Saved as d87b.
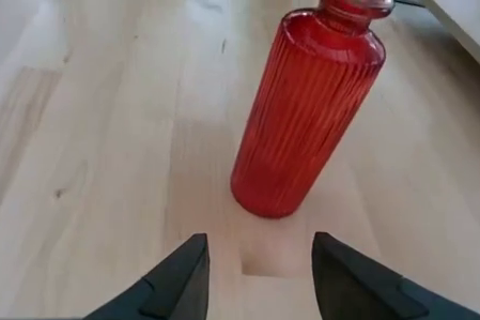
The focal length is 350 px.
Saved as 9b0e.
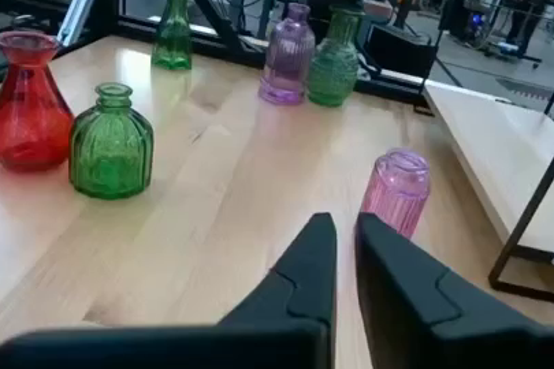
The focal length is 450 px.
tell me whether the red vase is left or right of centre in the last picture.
Left
